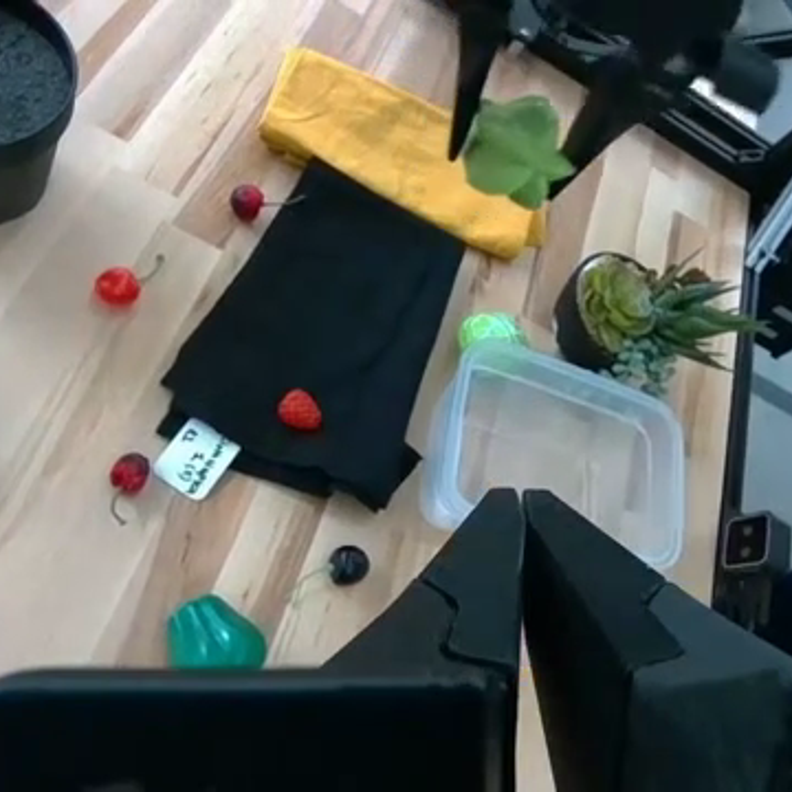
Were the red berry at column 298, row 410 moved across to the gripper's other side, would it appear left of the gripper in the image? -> No.
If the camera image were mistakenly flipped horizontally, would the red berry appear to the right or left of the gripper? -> Right.
